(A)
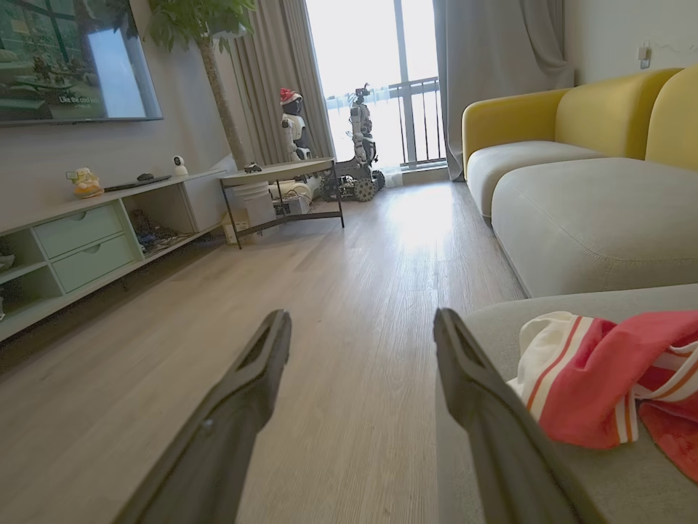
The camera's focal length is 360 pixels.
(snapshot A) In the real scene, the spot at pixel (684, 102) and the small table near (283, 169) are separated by 6.4 ft, point to point.
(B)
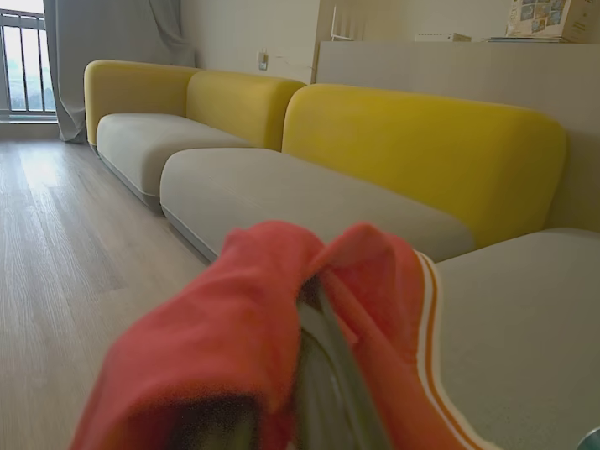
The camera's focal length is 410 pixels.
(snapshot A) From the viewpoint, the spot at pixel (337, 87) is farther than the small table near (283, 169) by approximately 4.3 ft.
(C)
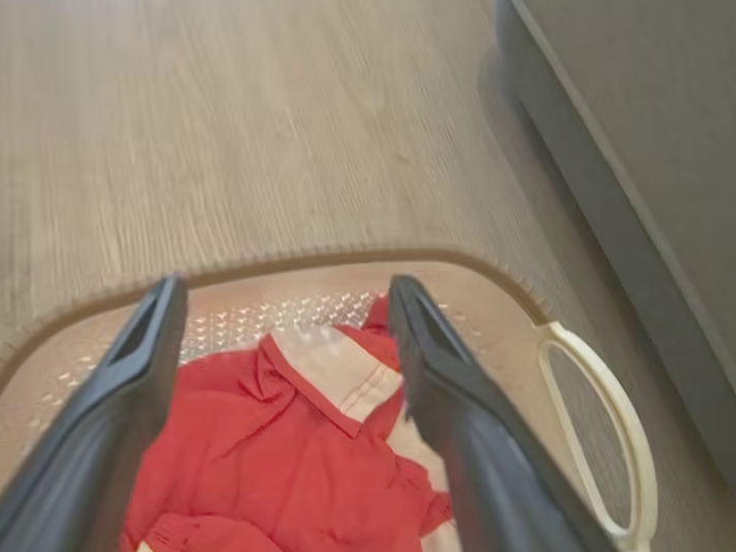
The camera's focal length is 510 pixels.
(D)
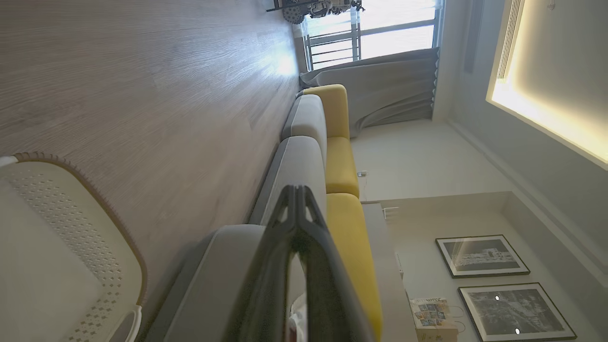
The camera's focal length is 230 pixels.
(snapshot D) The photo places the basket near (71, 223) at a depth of 1.1 ft.
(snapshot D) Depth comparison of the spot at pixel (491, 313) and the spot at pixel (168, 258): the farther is the spot at pixel (491, 313).
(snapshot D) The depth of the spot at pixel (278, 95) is 6.9 ft.
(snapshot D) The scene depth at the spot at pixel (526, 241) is 6.6 ft.
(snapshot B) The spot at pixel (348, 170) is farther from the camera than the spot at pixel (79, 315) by 1.5 ft.
